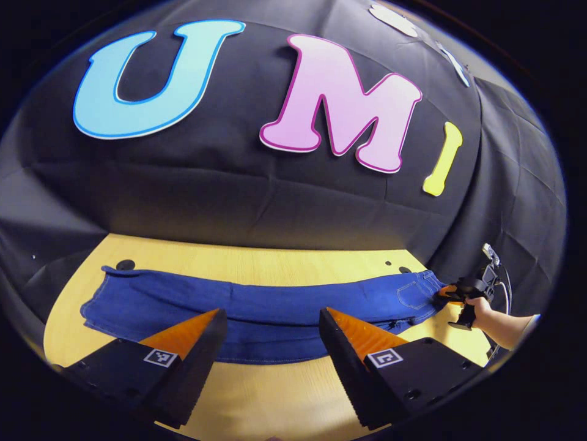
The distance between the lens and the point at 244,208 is 17.2 in.
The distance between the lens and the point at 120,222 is 14.9 in.
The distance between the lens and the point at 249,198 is 16.6 in.
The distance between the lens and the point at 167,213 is 15.5 in.
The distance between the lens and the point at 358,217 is 21.0 in.
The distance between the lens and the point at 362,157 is 16.2 in.
